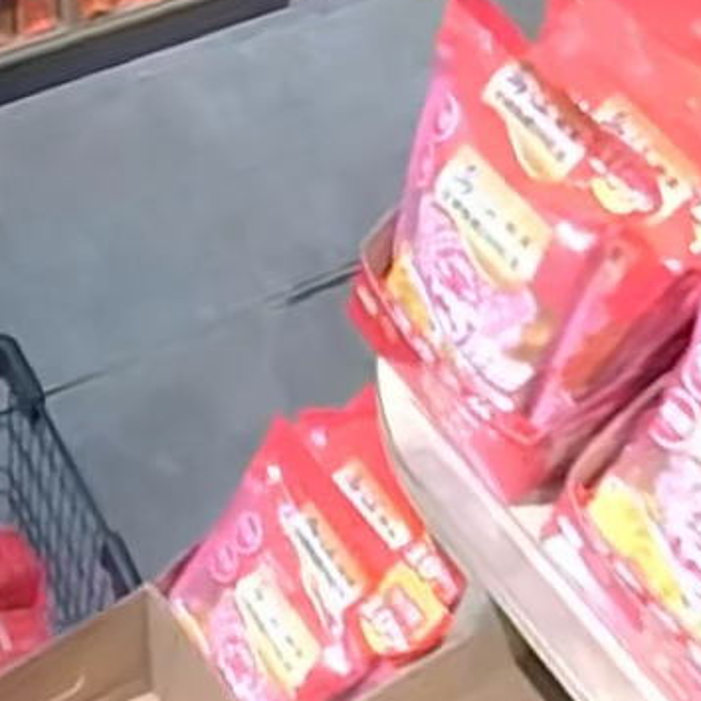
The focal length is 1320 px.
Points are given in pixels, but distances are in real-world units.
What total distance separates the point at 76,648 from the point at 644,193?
1.583 feet

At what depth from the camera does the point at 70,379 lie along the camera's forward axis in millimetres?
1931

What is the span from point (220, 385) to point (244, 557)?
109.2 centimetres

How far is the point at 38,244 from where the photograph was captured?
2051 mm

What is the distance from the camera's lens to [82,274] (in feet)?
6.711

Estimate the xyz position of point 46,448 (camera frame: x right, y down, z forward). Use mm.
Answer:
(-261, 84, 1128)

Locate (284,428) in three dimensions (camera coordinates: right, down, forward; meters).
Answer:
(-0.042, 0.049, 0.845)

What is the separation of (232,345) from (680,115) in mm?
1379

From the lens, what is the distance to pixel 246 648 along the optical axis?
0.856 metres

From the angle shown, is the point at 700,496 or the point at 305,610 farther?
the point at 305,610

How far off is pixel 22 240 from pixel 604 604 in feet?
5.076

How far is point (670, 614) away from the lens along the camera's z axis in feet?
2.053

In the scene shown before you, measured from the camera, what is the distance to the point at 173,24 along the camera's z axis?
2.349 metres

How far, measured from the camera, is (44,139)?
216.3cm

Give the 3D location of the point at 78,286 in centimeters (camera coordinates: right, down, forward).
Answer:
(-42.3, -10.0, 203.4)

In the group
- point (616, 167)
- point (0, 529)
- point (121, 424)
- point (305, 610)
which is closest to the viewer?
point (616, 167)

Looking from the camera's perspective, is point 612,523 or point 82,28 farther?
point 82,28

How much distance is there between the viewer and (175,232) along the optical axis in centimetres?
208.6

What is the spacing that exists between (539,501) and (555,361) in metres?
0.102

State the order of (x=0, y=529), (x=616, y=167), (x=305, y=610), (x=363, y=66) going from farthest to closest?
(x=363, y=66) → (x=0, y=529) → (x=305, y=610) → (x=616, y=167)

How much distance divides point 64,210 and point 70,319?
205 mm

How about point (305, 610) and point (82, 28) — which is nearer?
point (305, 610)

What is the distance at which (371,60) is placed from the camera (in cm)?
226.0
